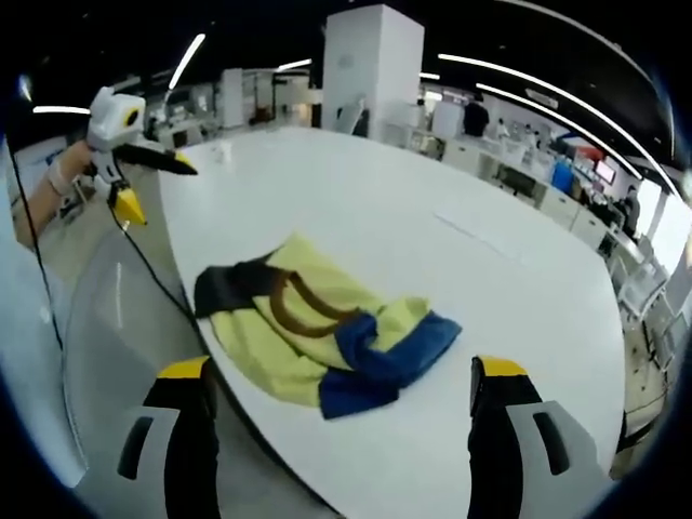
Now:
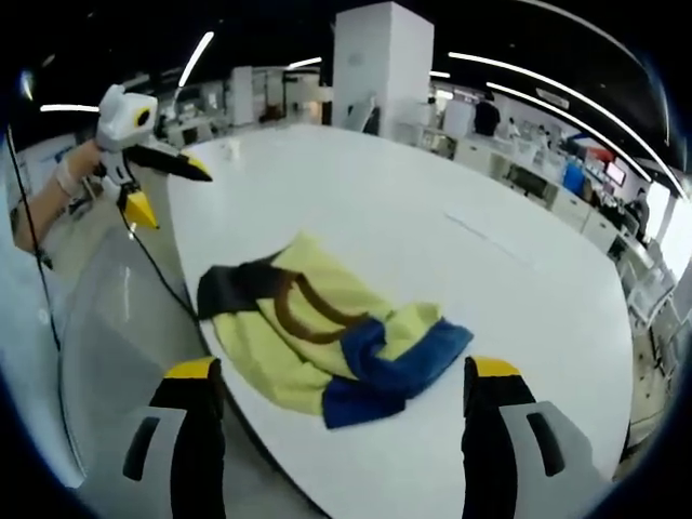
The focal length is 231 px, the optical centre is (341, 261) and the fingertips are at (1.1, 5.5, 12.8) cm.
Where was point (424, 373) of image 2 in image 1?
[415, 363]
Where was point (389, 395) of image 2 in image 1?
[382, 384]
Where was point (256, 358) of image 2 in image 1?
[254, 354]
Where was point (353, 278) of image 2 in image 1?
[345, 276]
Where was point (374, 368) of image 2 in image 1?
[367, 359]
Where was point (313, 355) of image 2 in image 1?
[308, 348]
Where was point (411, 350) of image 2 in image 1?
[402, 341]
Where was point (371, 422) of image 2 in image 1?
[366, 411]
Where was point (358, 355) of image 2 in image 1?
[353, 347]
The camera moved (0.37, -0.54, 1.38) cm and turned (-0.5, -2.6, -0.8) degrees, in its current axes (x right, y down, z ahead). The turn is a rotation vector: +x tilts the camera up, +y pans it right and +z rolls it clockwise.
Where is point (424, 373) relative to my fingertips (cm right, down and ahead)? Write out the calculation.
Same point in image 1: (415, 363)
Lens distortion: too large to triangulate
Depth ≈ 19.9 cm
Right of the camera ≈ 8.2 cm
Down from the camera ≈ 11.2 cm
From the fingertips = (right, down, depth) - fingertips = (8.2, 11.2, 19.9) - (1.1, 5.5, 12.8) = (7.1, 5.7, 7.1) cm
Is that point where the fingertips would close? no
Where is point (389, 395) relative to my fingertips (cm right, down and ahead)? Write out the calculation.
Same point in image 1: (382, 384)
Lens distortion: too large to triangulate
Depth ≈ 20.3 cm
Right of the camera ≈ 4.9 cm
Down from the camera ≈ 13.7 cm
From the fingertips = (right, down, depth) - fingertips = (4.9, 13.7, 20.3) - (1.1, 5.5, 12.8) = (3.8, 8.2, 7.5) cm
Is that point where the fingertips would close? no
